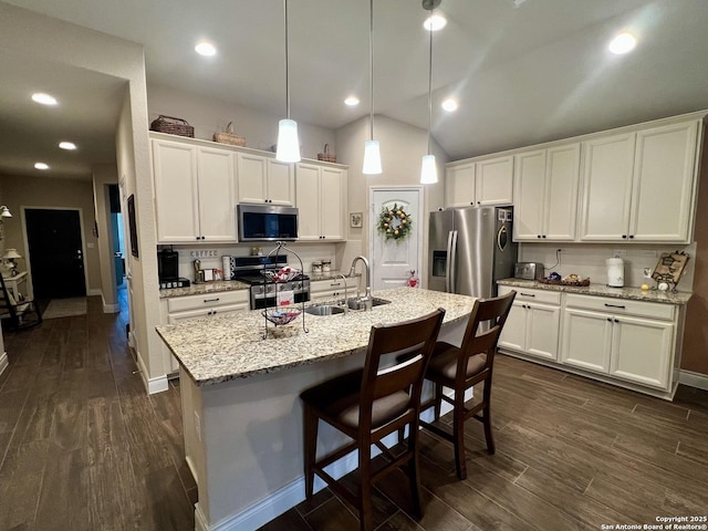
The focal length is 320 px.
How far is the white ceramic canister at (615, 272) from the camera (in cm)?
326.1
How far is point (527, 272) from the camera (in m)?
3.92
